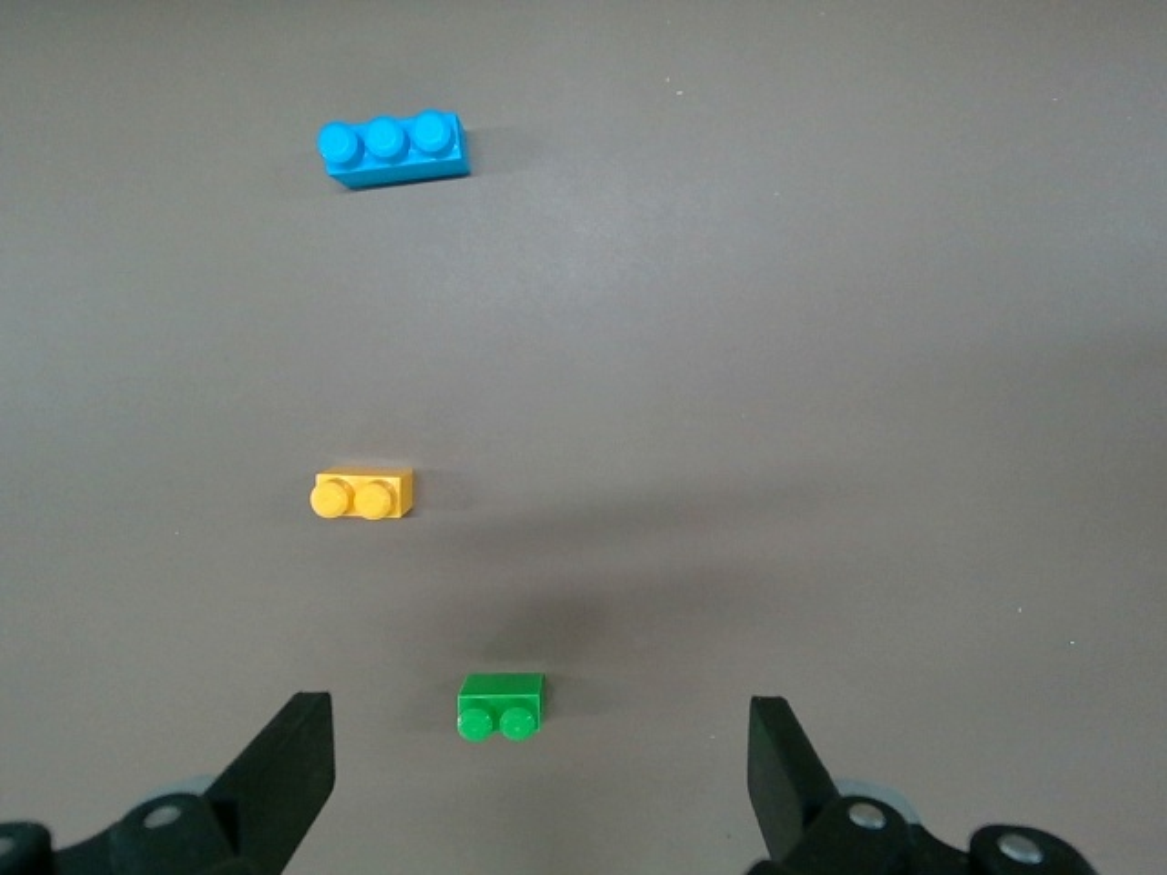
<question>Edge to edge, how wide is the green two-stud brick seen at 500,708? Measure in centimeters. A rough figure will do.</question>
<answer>7</answer>
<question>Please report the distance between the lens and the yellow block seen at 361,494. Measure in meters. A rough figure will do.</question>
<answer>0.51</answer>
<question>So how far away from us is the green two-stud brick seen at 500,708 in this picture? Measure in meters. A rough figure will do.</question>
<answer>0.53</answer>
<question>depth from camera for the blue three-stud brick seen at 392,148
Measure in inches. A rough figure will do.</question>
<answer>19</answer>
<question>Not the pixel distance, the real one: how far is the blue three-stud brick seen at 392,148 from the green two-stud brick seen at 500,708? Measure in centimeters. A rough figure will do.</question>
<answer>41</answer>
